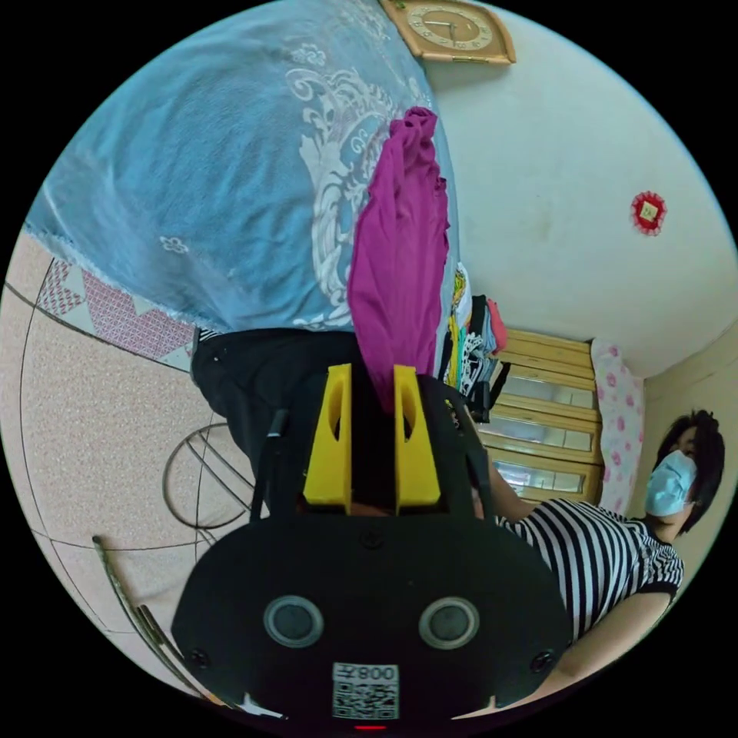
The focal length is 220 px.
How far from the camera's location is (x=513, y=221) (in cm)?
100.7

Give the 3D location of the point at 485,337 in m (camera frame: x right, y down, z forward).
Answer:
(0.946, -0.331, 1.648)

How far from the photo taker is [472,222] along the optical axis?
1145 mm

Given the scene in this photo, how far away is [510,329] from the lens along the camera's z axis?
2195 mm

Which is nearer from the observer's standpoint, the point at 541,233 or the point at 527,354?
the point at 541,233

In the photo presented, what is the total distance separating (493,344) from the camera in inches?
66.26

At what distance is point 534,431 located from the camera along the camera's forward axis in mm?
1940

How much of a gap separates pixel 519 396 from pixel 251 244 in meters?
2.593

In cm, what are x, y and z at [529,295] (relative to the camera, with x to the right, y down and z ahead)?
(147.0, -75.9, 162.3)

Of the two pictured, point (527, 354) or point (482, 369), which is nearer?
point (482, 369)

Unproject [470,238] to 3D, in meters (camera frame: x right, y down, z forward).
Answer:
(0.710, -1.003, 1.289)

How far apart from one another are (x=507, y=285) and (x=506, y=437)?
1.554 metres

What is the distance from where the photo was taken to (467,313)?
4.966 feet

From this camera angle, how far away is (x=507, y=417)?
2.072 meters

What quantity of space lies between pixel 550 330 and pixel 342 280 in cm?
276.6

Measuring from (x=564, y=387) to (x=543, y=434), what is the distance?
0.594m

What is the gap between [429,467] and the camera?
0.230 ft

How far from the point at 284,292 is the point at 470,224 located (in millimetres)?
1553

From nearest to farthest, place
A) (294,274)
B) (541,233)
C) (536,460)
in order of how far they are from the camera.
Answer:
1. (294,274)
2. (541,233)
3. (536,460)

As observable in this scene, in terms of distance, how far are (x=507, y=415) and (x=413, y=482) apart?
252.0 cm

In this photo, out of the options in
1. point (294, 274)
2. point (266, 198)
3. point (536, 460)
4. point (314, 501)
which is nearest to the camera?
point (314, 501)

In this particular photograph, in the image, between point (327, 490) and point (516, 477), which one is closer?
point (327, 490)

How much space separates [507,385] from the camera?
6.941 ft
